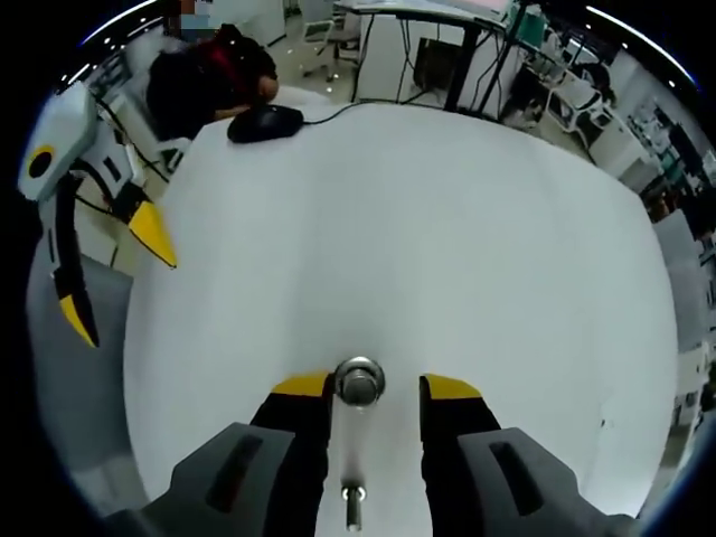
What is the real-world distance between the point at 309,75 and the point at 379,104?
2.299m

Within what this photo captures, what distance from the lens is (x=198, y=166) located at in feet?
0.782

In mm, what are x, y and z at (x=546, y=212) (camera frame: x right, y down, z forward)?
(232, -78, 234)

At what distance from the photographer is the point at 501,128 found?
0.956ft

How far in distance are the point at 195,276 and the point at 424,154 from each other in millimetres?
280

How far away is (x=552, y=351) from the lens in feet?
0.568

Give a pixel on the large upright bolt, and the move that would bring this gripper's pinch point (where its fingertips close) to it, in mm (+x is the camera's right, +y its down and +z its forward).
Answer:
(360, 380), offset (-7, -9, -18)

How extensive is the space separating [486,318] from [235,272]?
0.734 ft

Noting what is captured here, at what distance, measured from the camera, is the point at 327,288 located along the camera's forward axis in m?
0.188

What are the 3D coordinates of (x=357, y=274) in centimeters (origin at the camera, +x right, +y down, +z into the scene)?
(-0.7, 0.1, 19.4)

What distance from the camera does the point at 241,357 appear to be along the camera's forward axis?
6.46 inches

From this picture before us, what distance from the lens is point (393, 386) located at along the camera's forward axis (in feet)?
0.536

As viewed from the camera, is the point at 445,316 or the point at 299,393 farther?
the point at 445,316

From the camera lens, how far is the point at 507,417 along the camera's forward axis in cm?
15.2

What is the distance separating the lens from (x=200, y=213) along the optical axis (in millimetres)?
211

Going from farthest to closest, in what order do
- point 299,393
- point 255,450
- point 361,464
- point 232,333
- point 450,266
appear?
point 450,266, point 232,333, point 361,464, point 299,393, point 255,450

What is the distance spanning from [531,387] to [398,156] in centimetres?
27.9

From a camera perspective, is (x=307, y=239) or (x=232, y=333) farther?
(x=307, y=239)
